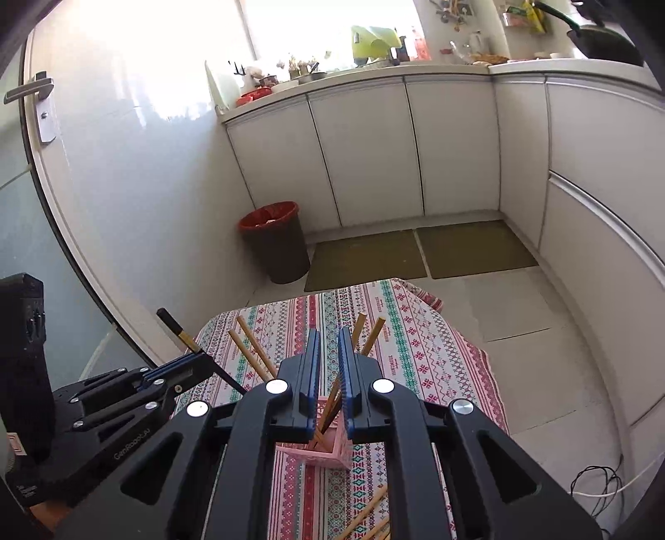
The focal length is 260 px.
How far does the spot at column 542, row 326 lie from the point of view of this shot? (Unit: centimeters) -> 58.3 centimeters
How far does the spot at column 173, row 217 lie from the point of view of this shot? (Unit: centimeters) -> 66.5 centimeters
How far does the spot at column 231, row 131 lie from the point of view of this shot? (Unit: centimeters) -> 96.6 centimeters
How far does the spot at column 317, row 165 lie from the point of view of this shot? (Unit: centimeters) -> 103.9 centimeters
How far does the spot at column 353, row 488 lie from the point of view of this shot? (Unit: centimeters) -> 24.5 centimeters
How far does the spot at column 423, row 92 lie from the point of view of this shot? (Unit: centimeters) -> 77.4 centimeters
